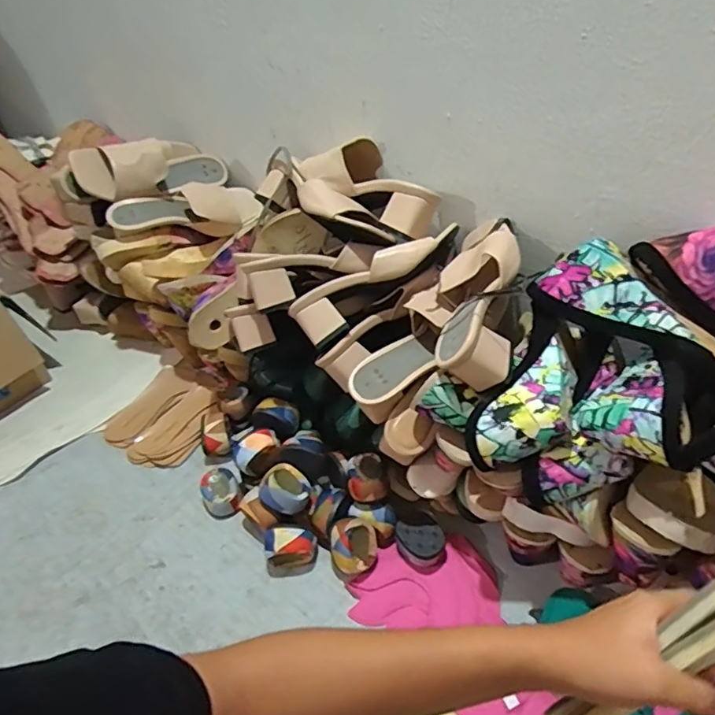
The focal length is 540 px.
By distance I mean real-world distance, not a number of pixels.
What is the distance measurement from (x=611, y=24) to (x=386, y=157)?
31.1 cm

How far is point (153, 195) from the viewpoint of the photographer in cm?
83.5

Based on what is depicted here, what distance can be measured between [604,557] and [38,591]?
0.64 metres

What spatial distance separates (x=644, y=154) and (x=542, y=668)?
0.45 metres

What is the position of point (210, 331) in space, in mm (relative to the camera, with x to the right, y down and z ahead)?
(-193, -35, 713)

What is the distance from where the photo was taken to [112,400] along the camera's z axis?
2.866ft

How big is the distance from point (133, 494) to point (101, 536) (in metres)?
0.07

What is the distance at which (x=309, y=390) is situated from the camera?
73.0cm

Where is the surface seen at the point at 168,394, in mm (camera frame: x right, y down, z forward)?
(-301, 60, 866)

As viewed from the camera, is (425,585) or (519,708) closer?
(519,708)

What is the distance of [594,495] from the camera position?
505mm

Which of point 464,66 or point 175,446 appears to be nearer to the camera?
point 464,66

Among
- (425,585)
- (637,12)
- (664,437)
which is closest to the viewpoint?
(664,437)

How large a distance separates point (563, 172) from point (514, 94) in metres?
0.10

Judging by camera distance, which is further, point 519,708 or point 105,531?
point 105,531

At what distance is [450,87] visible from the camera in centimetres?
59.4

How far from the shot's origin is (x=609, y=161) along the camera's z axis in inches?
20.91

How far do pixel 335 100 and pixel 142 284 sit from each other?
1.340 feet

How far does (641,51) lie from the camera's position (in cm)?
46.0

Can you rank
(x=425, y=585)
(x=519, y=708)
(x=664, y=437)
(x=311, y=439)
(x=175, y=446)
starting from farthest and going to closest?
(x=175, y=446) > (x=311, y=439) > (x=425, y=585) > (x=519, y=708) > (x=664, y=437)

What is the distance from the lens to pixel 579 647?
32.1cm

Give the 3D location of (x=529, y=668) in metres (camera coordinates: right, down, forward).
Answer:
(0.104, 0.188, 0.321)

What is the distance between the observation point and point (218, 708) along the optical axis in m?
0.32
